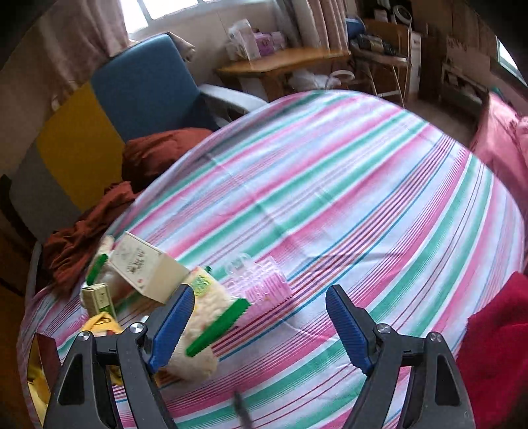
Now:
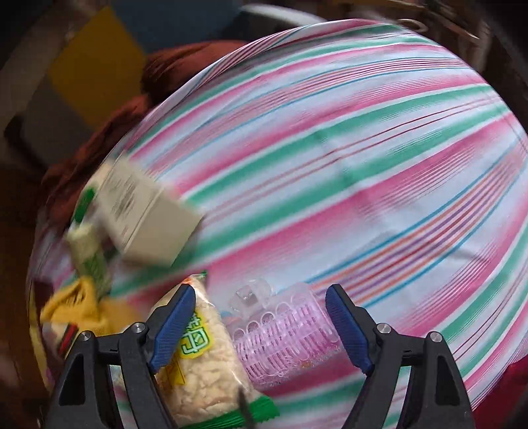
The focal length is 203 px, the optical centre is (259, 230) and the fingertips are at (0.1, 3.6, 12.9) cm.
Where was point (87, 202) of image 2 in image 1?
[99, 266]
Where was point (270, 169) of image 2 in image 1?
[231, 235]
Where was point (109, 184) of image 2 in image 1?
[121, 251]
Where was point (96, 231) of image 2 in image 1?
[108, 289]
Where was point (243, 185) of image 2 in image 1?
[215, 248]
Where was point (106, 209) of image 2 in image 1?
[120, 269]
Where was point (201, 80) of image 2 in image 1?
[175, 171]
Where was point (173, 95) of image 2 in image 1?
[154, 184]
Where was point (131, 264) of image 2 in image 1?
[138, 312]
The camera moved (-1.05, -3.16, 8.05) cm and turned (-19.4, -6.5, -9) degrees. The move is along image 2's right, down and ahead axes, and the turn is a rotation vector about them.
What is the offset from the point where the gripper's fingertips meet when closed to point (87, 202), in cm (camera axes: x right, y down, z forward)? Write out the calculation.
Match in image 1: (99, 266)
Lens distortion: significant, but it mostly cancels in the depth
Without the rotation = (99, 266) rotated by (19.4, 6.5, 9) degrees = (133, 174)
Parallax in x = 133 − 87 = 46 px
Pixels from centre = 133 − 259 = -126 px
Depth = (focal length × move right − pixels from centre × move ahead) / parallax = (203 × (-1.05) − (-126) × 8.05) / 46 = (-213.15 − (-1014.3)) / 46 = 801.15 / 46 = 17.4 cm
Right of the camera ≈ -20.3 cm
Down from the camera ≈ -3.2 cm
From the fingertips = (right, down, depth) − fingertips = (-20.3, -3.2, 17.4) − (0.1, 3.6, 12.9) = (-20.4, -6.8, 4.5) cm
Between the fingers? no
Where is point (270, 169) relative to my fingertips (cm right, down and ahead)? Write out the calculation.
Match in image 1: (231, 235)
Lens distortion: too large to triangulate
Depth by eye ≈ 15.4 cm
Right of the camera ≈ 0.9 cm
Down from the camera ≈ -4.8 cm
From the fingertips = (right, down, depth) − fingertips = (0.9, -4.8, 15.4) − (0.1, 3.6, 12.9) = (0.8, -8.4, 2.5) cm
Between the fingers? no
